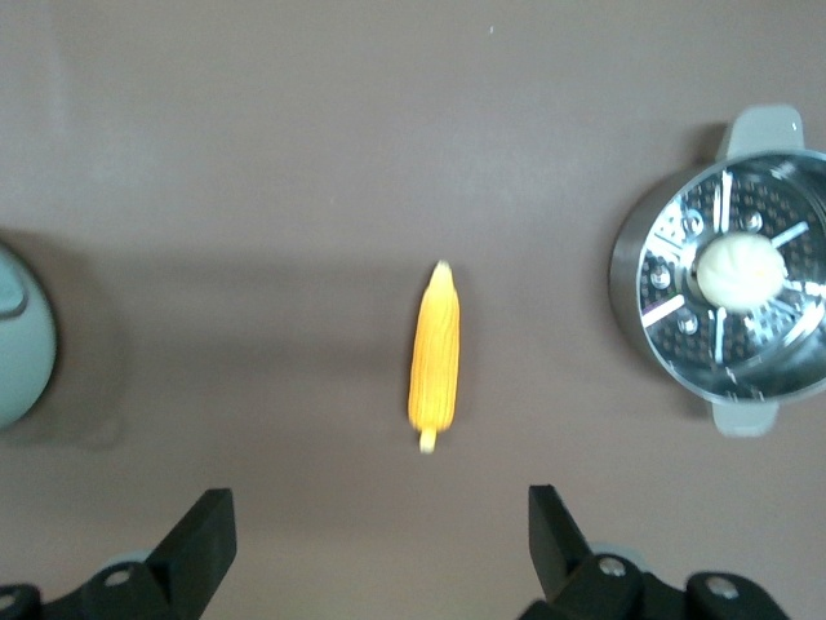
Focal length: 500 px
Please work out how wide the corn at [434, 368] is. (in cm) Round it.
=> Approx. 5 cm
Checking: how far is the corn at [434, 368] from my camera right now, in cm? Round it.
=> Approx. 53 cm
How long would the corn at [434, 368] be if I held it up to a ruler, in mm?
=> Approx. 216 mm
